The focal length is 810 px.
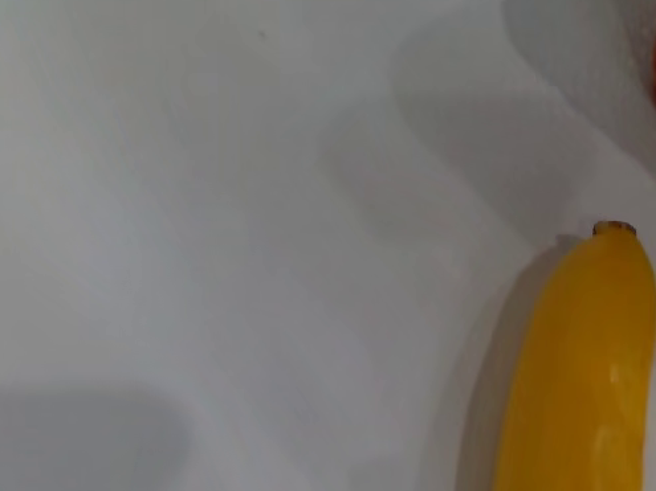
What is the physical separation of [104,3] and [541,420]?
0.693 ft

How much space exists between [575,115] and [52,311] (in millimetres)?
207

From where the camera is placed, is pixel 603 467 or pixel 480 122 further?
pixel 480 122

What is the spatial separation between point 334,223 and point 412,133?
51 millimetres

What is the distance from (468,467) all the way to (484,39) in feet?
0.574

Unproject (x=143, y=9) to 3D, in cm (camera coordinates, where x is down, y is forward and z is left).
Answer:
(-8.7, 30.2, 6.8)

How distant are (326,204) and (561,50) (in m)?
0.131

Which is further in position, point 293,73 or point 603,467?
point 293,73

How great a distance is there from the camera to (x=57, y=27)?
11.45 inches

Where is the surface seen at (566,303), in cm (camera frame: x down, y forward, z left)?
(1.8, 24.6, -7.3)

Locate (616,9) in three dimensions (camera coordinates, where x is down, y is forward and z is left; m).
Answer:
(-0.104, 0.352, -0.127)

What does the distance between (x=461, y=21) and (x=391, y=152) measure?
3.00 inches

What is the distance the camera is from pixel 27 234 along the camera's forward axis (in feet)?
0.828

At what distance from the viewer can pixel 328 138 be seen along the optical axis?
0.291 metres

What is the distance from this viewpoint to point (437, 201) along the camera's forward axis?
28.7cm

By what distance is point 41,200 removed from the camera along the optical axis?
0.849 ft

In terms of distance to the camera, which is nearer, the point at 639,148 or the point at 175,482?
the point at 175,482

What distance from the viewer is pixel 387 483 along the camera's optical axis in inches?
9.37

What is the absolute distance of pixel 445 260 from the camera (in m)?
0.277

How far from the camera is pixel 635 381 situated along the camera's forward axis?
0.235 m

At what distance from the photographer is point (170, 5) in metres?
0.305
